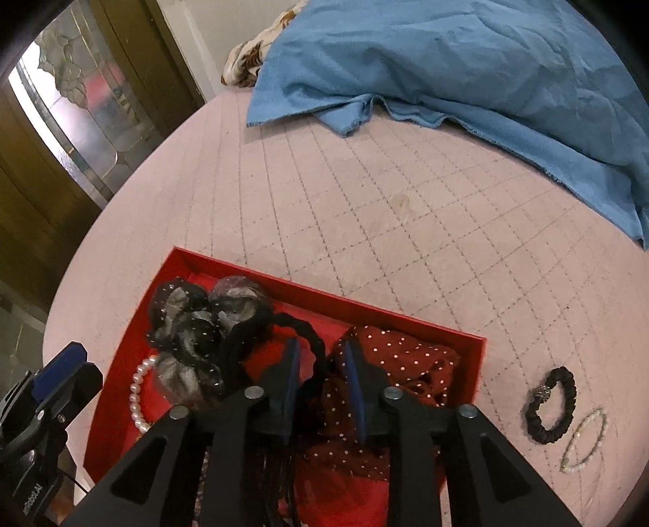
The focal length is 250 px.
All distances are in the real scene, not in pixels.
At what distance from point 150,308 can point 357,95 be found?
14.64 inches

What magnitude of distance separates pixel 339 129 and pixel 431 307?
9.58 inches

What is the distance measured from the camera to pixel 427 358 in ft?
0.380

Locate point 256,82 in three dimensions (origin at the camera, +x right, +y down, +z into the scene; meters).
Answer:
(-0.109, -0.337, 0.317)

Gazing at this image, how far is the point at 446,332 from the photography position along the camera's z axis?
0.388 feet

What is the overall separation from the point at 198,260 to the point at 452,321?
194 mm

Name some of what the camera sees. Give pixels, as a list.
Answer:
- wooden door (45, 170)

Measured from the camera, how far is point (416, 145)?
252 mm

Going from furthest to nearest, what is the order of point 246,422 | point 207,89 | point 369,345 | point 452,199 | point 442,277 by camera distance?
1. point 207,89
2. point 452,199
3. point 442,277
4. point 369,345
5. point 246,422

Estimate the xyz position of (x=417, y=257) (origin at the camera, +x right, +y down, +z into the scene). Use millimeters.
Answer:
(75, -17, 181)

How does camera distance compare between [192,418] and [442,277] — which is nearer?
[192,418]

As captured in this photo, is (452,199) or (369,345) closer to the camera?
(369,345)

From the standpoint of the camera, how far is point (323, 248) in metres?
0.199

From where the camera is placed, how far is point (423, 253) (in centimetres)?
18.2

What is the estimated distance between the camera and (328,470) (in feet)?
0.386

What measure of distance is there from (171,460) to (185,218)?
0.273 metres

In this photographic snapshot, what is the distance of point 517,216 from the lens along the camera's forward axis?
7.12 inches

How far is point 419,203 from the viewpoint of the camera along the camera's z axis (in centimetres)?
20.6
